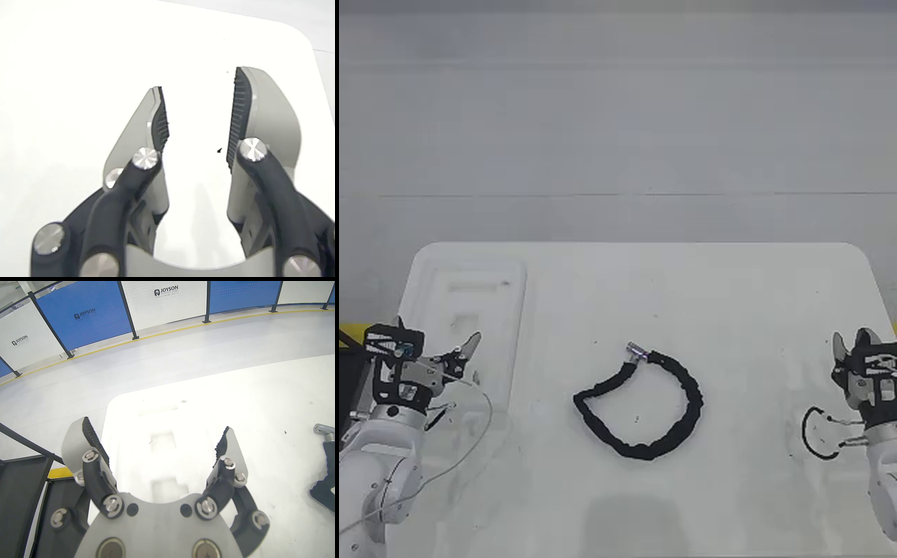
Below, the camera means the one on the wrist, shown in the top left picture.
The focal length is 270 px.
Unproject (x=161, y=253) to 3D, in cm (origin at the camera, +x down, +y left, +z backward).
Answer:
(8.9, 0.6, -23.4)

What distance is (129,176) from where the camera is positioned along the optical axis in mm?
89

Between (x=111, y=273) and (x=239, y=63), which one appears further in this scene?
(x=239, y=63)

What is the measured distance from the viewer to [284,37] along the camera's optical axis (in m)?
0.373

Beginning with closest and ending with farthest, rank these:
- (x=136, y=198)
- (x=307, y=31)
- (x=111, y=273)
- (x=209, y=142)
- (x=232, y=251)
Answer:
1. (x=111, y=273)
2. (x=136, y=198)
3. (x=232, y=251)
4. (x=209, y=142)
5. (x=307, y=31)

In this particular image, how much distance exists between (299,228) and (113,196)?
0.168 ft

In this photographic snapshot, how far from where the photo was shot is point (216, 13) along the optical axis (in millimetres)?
387

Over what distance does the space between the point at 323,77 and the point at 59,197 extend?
1.287 meters

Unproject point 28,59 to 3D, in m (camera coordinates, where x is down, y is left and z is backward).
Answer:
(-0.092, 0.164, -0.327)

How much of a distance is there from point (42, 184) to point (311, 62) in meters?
0.351

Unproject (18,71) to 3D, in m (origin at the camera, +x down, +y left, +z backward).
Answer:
(-0.075, 0.169, -0.318)

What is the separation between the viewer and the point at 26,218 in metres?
0.246

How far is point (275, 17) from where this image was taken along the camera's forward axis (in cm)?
137.3

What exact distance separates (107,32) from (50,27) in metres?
0.070

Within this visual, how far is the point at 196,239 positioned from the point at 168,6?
1.045 ft

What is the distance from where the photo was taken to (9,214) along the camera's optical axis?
0.810ft

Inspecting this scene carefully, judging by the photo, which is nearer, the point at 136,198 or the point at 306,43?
the point at 136,198

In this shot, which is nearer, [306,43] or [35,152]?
[35,152]

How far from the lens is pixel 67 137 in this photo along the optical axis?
282 mm

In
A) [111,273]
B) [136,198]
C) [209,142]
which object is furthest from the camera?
[209,142]

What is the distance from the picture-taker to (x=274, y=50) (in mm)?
357

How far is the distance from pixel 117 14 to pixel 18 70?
146mm

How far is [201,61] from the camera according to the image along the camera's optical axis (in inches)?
13.39
